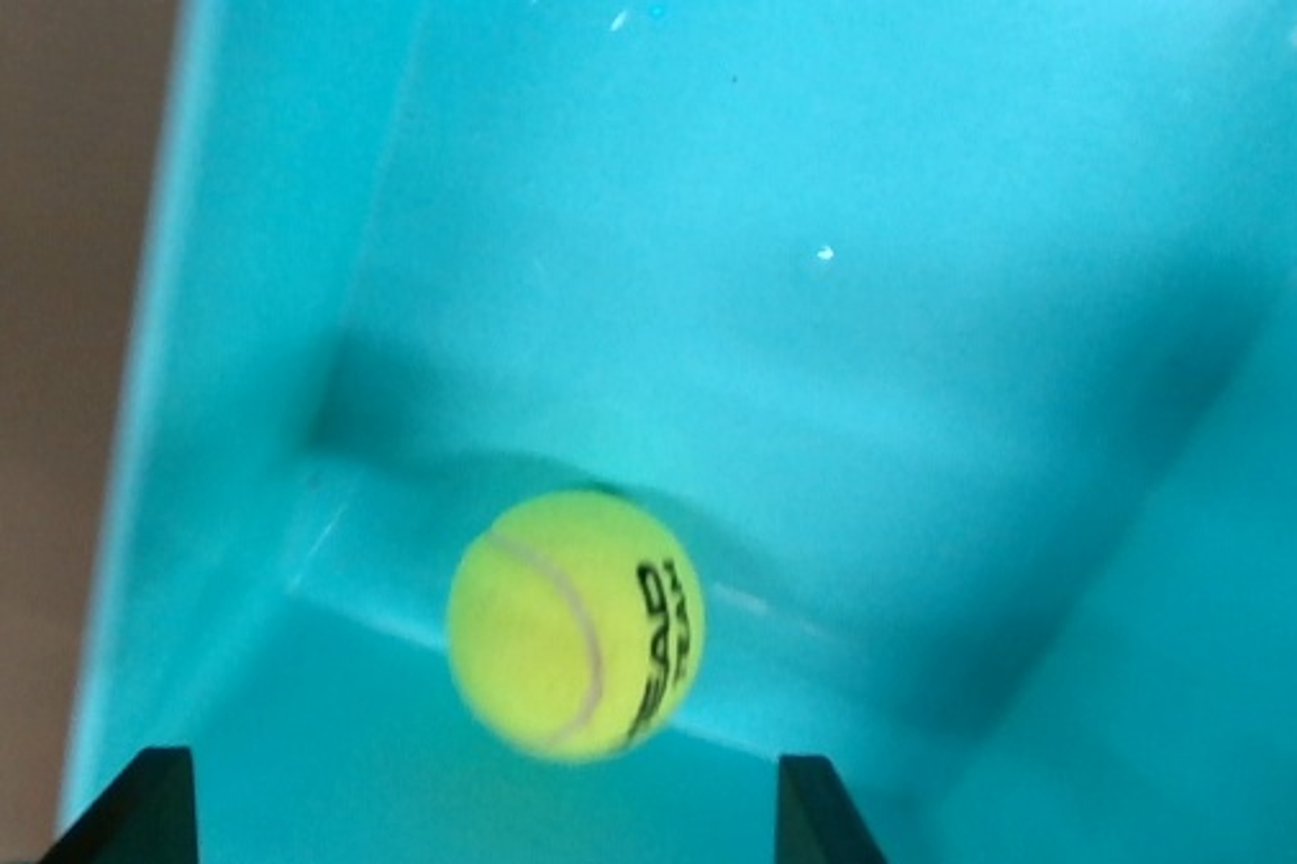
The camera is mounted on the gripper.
1. The tennis ball near (572, 616) — how wide is it in reality?
(A) 39 millimetres (B) 63 millimetres
(B) 63 millimetres
2. distance camera the blue bin near (857, 180)
(A) 395 millimetres (B) 235 millimetres
(B) 235 millimetres
3. Depth estimate for the tennis ball near (572, 616), please.
(A) 686 millimetres (B) 398 millimetres (C) 231 millimetres (D) 1182 millimetres
(C) 231 millimetres
